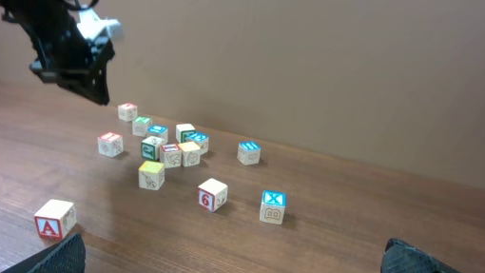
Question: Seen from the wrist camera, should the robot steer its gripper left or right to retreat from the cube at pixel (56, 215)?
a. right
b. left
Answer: a

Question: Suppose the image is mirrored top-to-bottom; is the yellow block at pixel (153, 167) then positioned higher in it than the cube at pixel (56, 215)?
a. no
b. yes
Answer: a

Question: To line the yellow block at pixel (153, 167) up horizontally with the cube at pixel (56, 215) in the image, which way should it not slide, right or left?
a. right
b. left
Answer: a

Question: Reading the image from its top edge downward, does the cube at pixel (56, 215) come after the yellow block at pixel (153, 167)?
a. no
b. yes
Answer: b

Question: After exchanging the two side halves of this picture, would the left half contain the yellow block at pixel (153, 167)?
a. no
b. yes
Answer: a

